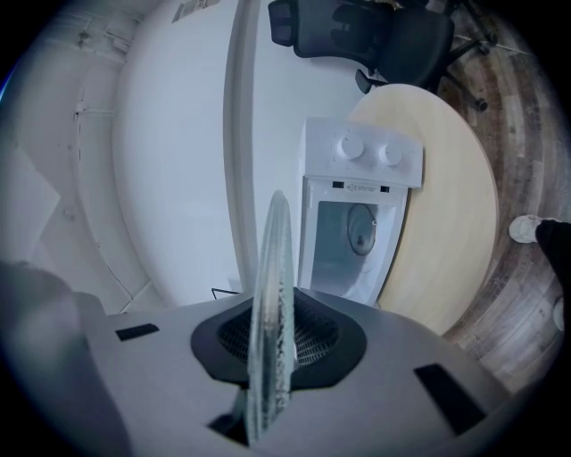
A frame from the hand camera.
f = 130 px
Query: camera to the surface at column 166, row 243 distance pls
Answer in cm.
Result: I'd estimate 111.4 centimetres.
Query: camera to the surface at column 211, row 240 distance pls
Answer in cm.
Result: I'd estimate 105.1 centimetres.
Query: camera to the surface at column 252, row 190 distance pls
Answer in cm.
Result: I'd estimate 101.1 centimetres.
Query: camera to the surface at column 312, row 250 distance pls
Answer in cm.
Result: I'd estimate 27.9 centimetres.
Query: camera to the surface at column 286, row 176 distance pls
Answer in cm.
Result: I'd estimate 95.0 centimetres.
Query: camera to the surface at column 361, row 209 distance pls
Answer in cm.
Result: I'd estimate 39.5 centimetres.
